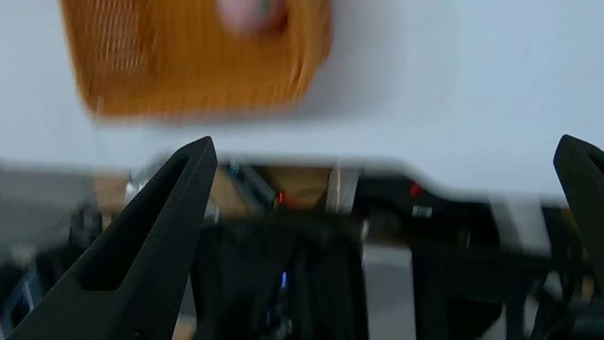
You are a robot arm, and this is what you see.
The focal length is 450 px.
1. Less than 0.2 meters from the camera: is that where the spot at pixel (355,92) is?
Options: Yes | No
No
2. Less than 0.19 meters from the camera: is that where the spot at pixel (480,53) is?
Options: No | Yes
No
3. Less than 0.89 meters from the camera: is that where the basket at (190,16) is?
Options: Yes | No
Yes
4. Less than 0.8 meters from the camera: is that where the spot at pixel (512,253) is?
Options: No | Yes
Yes
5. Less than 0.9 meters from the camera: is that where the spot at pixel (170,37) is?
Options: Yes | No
Yes
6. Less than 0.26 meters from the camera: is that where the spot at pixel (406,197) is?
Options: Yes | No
No
